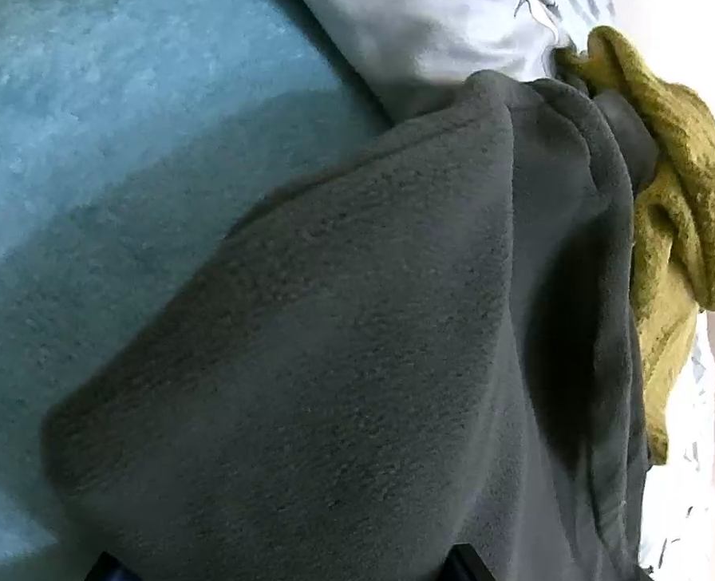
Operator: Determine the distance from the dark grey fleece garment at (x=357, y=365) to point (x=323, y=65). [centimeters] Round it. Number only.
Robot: 14
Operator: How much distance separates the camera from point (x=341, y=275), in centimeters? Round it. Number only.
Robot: 9
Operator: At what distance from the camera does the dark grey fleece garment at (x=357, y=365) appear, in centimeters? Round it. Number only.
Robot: 9
